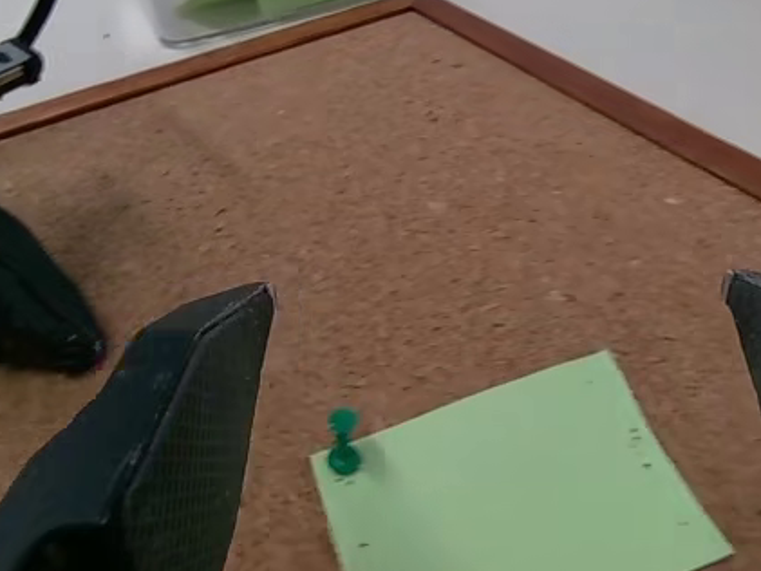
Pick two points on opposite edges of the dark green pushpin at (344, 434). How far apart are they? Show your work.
Physical size ~ 1.5 cm
Opposite edges: (344, 409), (344, 476)
Size in pixels = 476 - 409 = 67 px
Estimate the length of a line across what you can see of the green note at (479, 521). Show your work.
Physical size ~ 7.2 cm
Opposite edges: (344, 570), (664, 454)
Size in pixels = sqrt((664 - 344)**2 + (570 - 454)**2) = 340 px
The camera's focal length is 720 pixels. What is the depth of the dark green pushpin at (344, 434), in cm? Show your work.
Depth = focal length * physical size / size in pixels = 720 * 1.5 / 67 = 16.1 cm
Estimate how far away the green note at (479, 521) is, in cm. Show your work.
Depth = focal length * physical size / size in pixels = 720 * 7.2 / 340 = 15.2 cm
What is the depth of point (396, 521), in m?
0.147
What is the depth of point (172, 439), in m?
0.066
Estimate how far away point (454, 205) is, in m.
0.231
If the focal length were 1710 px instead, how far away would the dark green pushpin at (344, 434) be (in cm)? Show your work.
Depth = focal length * physical size / size in pixels = 1710 * 1.5 / 67 = 38.3 cm
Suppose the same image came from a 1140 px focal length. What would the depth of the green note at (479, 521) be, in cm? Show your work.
Depth = focal length * physical size / size in pixels = 1140 * 7.2 / 340 = 24.1 cm
